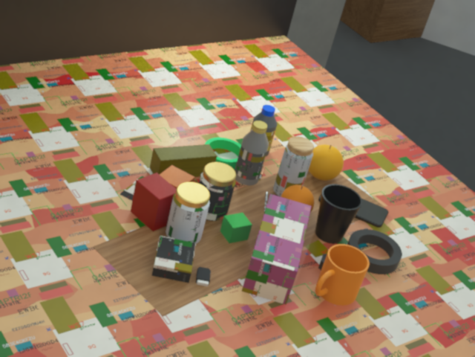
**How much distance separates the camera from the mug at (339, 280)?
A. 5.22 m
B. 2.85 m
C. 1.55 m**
C

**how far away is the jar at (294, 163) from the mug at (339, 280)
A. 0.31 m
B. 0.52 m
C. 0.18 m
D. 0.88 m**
A

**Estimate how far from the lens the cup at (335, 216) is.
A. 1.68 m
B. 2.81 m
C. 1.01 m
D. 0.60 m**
A

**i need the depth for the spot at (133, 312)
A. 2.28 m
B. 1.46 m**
B

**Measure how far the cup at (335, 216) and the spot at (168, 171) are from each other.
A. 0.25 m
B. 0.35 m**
B

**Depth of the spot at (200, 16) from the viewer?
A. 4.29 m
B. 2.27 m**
B

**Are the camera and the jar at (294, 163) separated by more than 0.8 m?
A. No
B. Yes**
B

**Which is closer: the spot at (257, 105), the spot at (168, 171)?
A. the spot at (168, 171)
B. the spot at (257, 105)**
A

